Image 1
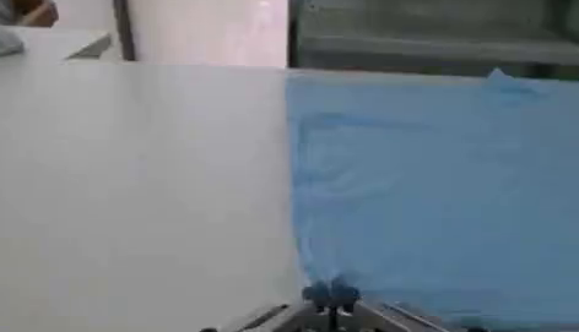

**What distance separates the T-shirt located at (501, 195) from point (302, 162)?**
181 mm.

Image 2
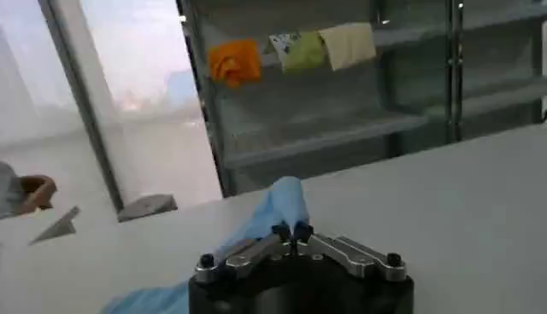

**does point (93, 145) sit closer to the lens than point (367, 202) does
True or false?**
False.

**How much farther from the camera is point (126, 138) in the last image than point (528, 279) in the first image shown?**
1346 mm.

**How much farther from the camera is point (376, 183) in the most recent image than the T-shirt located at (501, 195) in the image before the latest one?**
185 mm.

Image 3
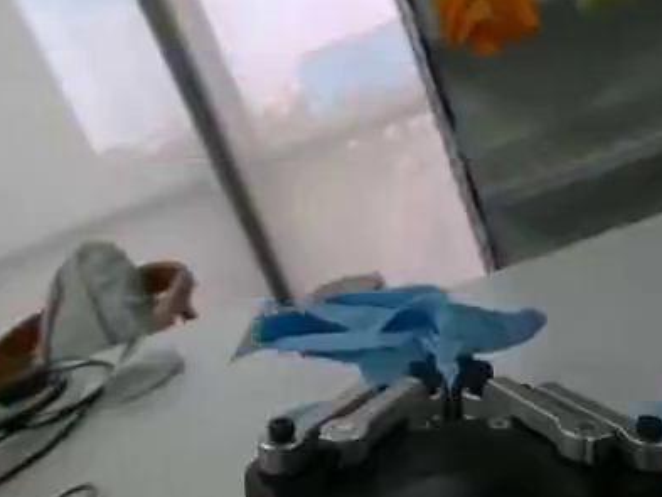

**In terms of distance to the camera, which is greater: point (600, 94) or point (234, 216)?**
Point (234, 216).

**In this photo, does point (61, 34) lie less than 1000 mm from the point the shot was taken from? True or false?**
False.

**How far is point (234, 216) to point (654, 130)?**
1273 mm.

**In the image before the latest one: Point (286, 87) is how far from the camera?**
1444 mm.

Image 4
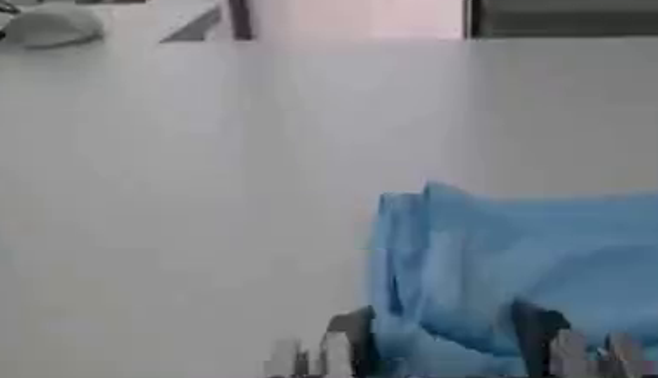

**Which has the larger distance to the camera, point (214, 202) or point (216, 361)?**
Point (214, 202).

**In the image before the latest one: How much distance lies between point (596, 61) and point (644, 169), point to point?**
312 mm.

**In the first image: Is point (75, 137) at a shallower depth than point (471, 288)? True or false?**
False.

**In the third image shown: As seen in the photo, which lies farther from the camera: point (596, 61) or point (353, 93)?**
Point (353, 93).

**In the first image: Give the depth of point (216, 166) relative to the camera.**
380 mm.

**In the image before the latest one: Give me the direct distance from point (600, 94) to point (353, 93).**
705 mm.

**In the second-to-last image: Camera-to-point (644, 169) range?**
1368 mm.

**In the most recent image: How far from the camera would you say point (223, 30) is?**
1839 mm.

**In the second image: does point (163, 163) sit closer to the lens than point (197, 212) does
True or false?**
False.

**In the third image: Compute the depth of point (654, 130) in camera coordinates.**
1059 mm.

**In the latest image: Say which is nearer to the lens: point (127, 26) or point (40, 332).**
Point (40, 332).

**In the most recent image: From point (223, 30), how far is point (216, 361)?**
1726 mm.

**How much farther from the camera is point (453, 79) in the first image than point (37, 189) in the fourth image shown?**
264 mm.

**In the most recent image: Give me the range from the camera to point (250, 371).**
222 mm.

